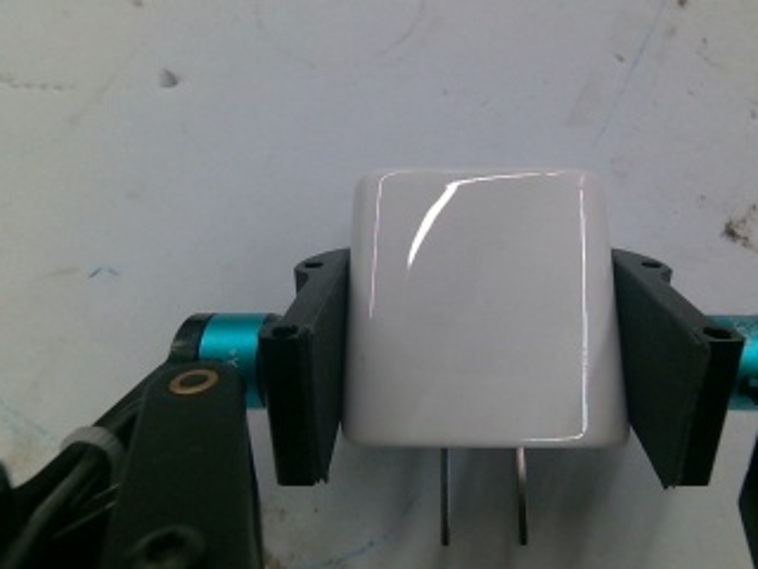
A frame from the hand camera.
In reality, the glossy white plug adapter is 4.0 cm wide.
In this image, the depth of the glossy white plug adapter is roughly 7.7 cm.
